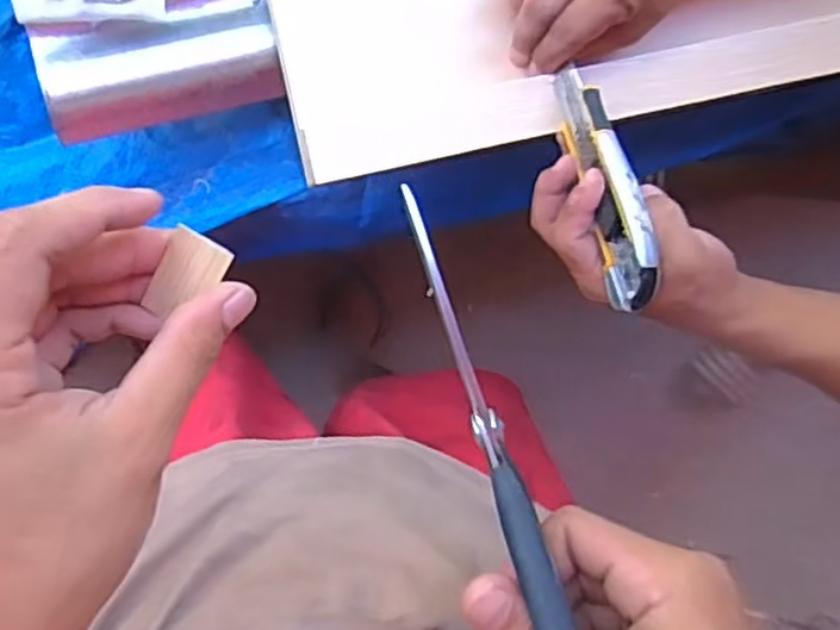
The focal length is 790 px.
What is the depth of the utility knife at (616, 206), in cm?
48.1
